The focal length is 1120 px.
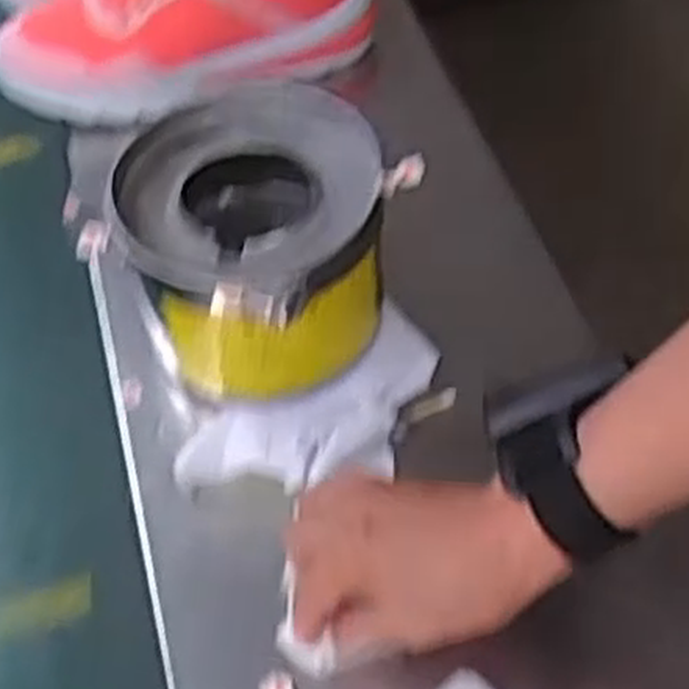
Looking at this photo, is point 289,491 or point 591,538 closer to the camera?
point 591,538

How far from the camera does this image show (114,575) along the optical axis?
0.61 m

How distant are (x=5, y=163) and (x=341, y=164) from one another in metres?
0.31

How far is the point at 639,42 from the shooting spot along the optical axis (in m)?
1.67

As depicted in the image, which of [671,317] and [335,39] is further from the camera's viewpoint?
[671,317]

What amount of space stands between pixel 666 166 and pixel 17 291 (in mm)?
1261

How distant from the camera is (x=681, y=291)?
179.0 centimetres

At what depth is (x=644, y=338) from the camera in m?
1.76

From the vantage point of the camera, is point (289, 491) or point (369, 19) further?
point (369, 19)

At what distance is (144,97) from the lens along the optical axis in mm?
751

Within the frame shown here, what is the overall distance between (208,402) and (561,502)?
9.65 inches

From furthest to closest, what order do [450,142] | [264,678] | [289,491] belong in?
[450,142] → [289,491] → [264,678]

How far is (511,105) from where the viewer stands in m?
1.66

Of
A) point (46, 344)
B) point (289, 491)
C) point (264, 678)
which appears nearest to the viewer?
point (264, 678)

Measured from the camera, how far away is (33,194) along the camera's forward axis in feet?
2.51

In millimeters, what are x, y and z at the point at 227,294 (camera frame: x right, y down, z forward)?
(-55, -24, 527)

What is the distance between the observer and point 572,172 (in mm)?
1727

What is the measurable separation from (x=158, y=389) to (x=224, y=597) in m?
0.13

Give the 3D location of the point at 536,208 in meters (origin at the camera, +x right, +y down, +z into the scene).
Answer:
(0.288, -0.206, 1.711)

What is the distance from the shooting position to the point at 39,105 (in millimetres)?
758

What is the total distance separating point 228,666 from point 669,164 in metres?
1.39

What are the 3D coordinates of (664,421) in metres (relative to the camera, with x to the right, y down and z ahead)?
(0.114, 0.026, 0.418)

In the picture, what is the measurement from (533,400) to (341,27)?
35.6 centimetres
